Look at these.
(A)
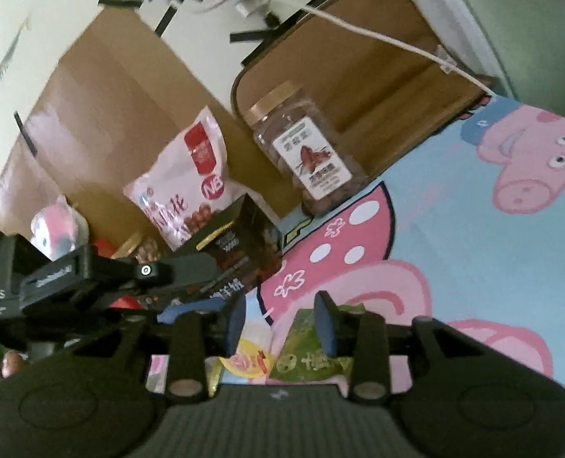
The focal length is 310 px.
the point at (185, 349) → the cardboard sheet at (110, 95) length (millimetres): 583
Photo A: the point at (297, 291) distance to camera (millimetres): 314
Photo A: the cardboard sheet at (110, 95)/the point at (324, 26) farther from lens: cardboard sheet at (110, 95)
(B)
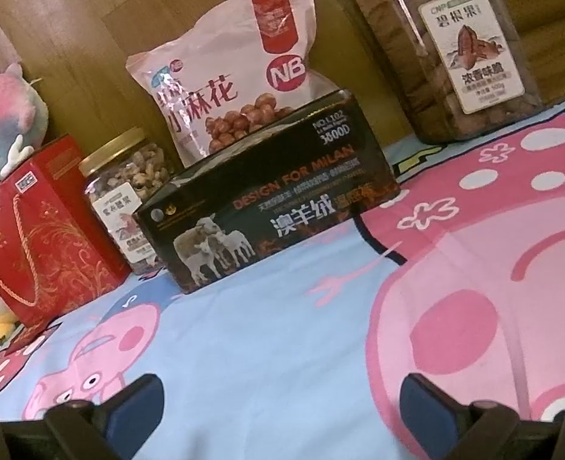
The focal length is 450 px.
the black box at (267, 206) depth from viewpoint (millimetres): 344
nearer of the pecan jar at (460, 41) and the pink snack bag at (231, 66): pecan jar
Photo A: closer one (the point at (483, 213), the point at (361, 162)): point at (483, 213)
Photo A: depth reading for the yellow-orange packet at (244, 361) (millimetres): 240
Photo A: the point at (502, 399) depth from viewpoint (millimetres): 42
